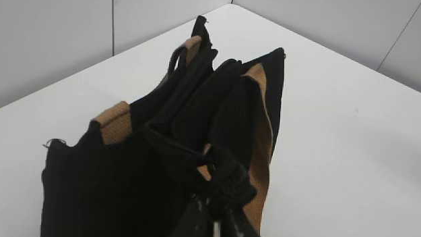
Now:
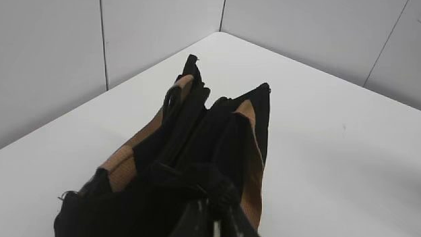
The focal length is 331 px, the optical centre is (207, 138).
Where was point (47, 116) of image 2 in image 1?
[49, 77]
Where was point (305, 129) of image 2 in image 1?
[315, 110]
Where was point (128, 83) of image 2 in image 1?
[135, 50]
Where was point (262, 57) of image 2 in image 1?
[274, 33]
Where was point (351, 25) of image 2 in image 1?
[371, 5]
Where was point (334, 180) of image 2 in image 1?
[343, 163]
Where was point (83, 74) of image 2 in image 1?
[88, 36]
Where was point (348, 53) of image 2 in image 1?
[365, 35]
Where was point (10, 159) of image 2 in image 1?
[9, 119]
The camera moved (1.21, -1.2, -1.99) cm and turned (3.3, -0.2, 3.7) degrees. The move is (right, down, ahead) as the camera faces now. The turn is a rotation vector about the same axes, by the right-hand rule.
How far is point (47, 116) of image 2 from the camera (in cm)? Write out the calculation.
Same point in image 1: (49, 77)
Lens distortion: small
With the camera's turn undone = (49, 77) rotated by (-3.3, 0.2, -3.7) degrees = (49, 107)
Parallax in y = 107 − 116 = -9 px, too small to triangulate
Depth by eye ≈ 53.4 cm
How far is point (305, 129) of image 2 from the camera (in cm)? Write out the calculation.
Same point in image 1: (315, 110)
Lens distortion: small
With the camera's turn undone = (315, 110) rotated by (-3.3, 0.2, -3.7) degrees = (314, 122)
Parallax in x = 314 − 305 = 9 px, too small to triangulate
Depth by eye ≈ 62.8 cm
